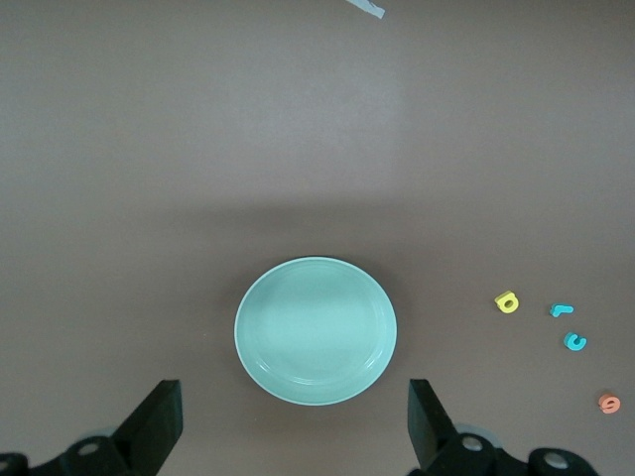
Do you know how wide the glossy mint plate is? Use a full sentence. To fit around the glossy mint plate, the fingers should spread 19.7 centimetres.
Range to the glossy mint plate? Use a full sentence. In camera coordinates, the glossy mint plate has a depth of 49.0 centimetres.
